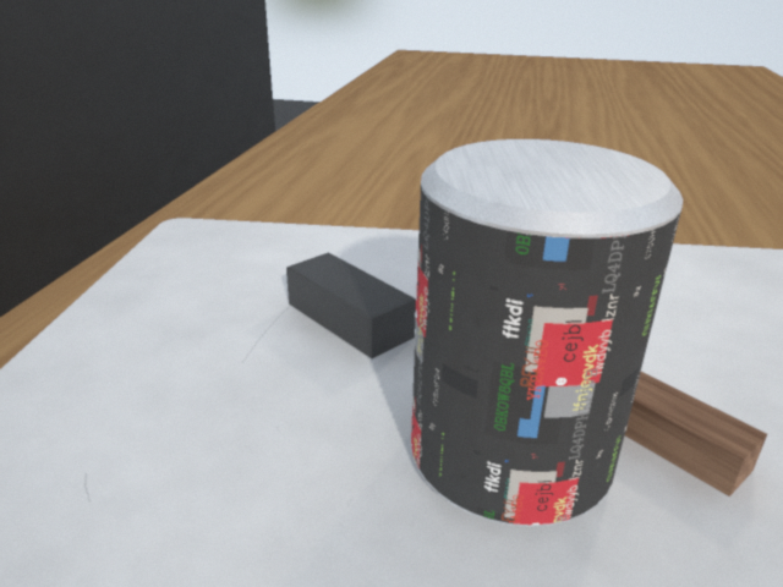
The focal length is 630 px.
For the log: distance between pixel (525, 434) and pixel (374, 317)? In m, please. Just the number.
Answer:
0.110
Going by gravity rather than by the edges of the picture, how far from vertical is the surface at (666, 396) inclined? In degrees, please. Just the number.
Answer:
90
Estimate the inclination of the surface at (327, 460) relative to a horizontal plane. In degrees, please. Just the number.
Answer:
0
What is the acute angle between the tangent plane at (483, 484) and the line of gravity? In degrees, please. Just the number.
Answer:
0
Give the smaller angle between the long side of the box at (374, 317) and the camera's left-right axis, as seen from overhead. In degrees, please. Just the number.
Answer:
48
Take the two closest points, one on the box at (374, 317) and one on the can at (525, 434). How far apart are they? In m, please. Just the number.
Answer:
0.043
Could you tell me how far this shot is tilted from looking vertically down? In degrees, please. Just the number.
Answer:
61
